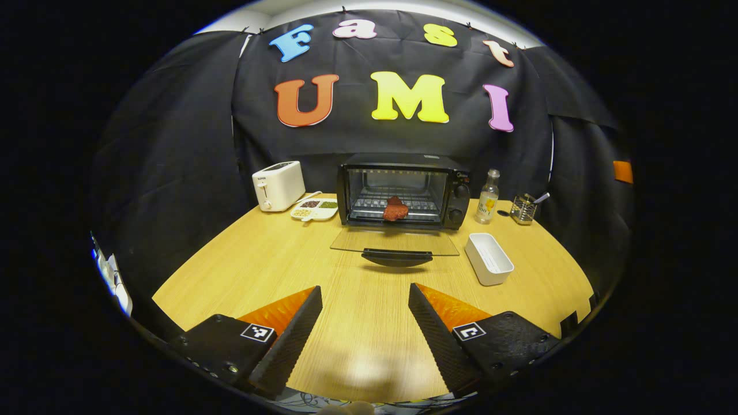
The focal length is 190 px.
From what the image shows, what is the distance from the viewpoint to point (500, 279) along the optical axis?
0.258 m

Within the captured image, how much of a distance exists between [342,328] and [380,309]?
0.070m

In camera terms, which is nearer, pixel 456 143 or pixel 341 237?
pixel 341 237

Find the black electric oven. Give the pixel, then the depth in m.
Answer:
(403, 187), 0.641 m

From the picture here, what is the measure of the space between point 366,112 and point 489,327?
76.4cm

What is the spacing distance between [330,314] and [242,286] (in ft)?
0.625

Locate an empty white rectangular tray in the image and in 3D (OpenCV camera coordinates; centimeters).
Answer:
[488, 258], at (27.6, 12.0, 34.1)

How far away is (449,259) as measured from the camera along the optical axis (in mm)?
359

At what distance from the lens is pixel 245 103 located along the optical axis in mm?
545

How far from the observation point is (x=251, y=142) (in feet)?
2.177

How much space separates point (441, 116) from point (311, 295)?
0.779 metres

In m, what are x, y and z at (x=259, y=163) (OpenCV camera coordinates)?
(-0.504, -0.255, 0.732)

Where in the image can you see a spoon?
(542, 197)

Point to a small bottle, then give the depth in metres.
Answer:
(487, 197), 0.442 metres

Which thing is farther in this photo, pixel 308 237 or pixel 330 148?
pixel 330 148

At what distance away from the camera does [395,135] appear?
65.6 centimetres

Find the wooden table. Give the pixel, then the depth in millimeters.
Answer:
(323,276), 323 millimeters

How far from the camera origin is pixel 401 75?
0.544m

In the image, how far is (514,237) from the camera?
1.339ft

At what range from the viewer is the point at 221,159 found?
582 mm

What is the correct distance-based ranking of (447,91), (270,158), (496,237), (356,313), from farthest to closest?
(270,158) → (447,91) → (496,237) → (356,313)

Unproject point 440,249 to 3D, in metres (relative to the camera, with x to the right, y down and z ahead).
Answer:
(0.168, 0.098, 0.394)

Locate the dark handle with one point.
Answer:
[395, 257]
